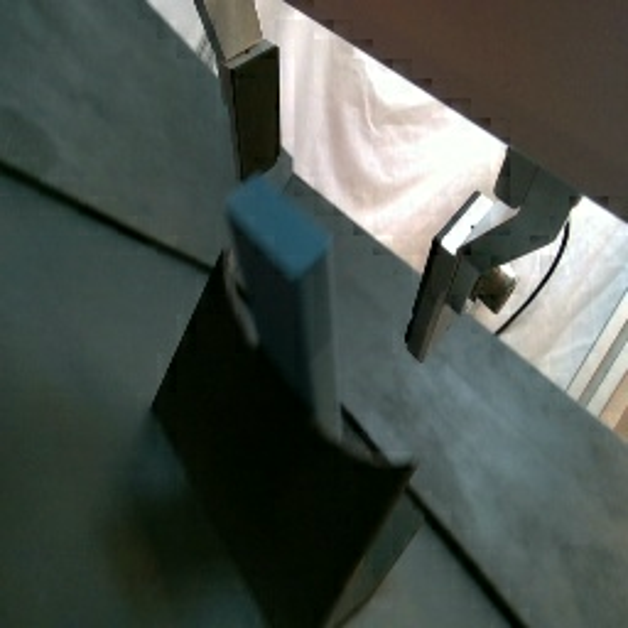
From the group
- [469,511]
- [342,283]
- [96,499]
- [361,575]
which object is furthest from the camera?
[342,283]

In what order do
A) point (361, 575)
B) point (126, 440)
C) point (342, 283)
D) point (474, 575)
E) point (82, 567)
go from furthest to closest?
point (342, 283) > point (474, 575) > point (361, 575) > point (126, 440) > point (82, 567)

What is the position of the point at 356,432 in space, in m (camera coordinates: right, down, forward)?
(0.050, 0.087, 0.383)

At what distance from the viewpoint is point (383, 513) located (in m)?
0.14

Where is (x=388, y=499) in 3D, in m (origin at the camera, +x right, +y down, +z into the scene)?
(0.029, 0.048, 0.134)

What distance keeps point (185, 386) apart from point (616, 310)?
1.638 feet

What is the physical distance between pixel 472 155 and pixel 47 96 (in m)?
0.57

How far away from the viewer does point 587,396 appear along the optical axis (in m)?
0.45

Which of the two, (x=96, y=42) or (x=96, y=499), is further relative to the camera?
(x=96, y=42)

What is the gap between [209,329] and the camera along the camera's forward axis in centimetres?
18.9

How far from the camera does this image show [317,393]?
0.500 feet

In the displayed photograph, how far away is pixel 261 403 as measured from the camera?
0.550ft

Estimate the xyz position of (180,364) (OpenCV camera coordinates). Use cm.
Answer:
(-6.5, 1.8, 19.7)

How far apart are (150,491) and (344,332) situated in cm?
31.1

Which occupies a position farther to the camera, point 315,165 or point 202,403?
point 315,165

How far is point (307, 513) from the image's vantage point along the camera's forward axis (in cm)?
14.9

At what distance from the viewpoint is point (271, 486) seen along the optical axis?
6.28 inches

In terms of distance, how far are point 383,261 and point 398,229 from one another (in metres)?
0.15

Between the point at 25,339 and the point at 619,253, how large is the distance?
0.61 m

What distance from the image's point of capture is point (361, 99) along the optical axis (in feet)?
2.40

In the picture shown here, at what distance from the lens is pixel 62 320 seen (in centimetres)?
20.7

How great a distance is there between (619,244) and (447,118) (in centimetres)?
29.1

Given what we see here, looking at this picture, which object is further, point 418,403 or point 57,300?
point 418,403
